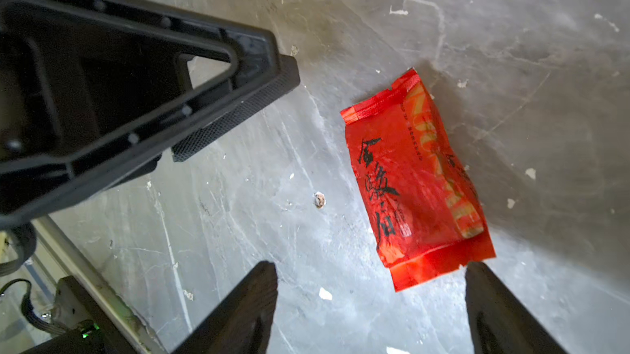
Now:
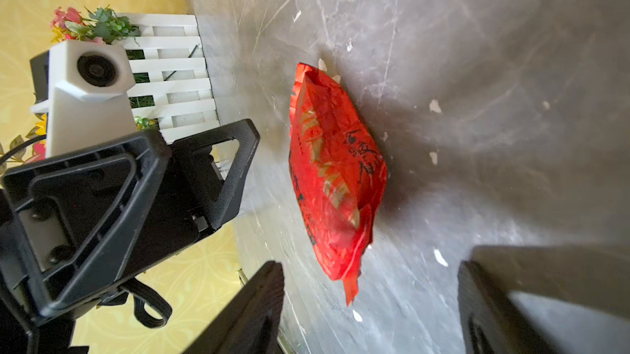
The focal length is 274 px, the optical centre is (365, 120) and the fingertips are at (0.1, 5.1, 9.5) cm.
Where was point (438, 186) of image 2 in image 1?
[504, 223]
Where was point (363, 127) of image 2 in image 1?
[453, 153]
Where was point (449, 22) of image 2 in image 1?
[573, 133]
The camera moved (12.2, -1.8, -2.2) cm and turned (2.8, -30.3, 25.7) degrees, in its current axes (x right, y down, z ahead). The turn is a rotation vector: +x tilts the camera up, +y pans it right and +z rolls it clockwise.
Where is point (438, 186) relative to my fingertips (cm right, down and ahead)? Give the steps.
In image 1: (504, 223)
Lens distortion: small
Without the rotation = (504, 223) rotated by (-2.8, 30.3, -25.7) degrees = (871, 146)
Disparity in x = 871 - 438 = 433 px
Pixels from centre = 871 - 365 = 506 px
Depth = (focal length * move right - pixels from centre * move ahead) / disparity = (274 * 12.2 - 506 * (-2.2)) / 433 = (3342.8 - (-1113.2)) / 433 = 4456 / 433 = 10.3 cm
Right of the camera ≈ 2.7 cm
Down from the camera ≈ 2.3 cm
Offset = (right, down, depth) - fingertips = (2.7, 2.3, 10.3) - (0.1, 5.1, 9.5) = (2.6, -2.8, 0.8) cm
Would closing now pinch that exact spot? no
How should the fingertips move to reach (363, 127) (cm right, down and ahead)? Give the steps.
In image 1: (453, 153)
Lens distortion: small
Without the rotation = (453, 153) rotated by (-2.8, 30.3, -25.7) degrees = (679, 82)
Disparity in x = 679 - 363 = 316 px
Pixels from centre = 679 - 365 = 314 px
Depth = (focal length * move right - pixels from centre * move ahead) / disparity = (274 * 12.2 - 314 * (-2.2)) / 316 = (3342.8 - (-690.8)) / 316 = 4033.6 / 316 = 12.8 cm
Right of the camera = (x - centre x) * depth / focal length = (363 - 365) * 12.8 / 274 = -0.1 cm
Down from the camera = (y - centre y) * depth / focal length = (127 - 120) * 12.8 / 274 = 0.3 cm
Offset = (right, down, depth) - fingertips = (-0.1, 0.3, 12.8) - (0.1, 5.1, 9.5) = (-0.2, -4.8, 3.3) cm
Would closing now pinch that exact spot? no
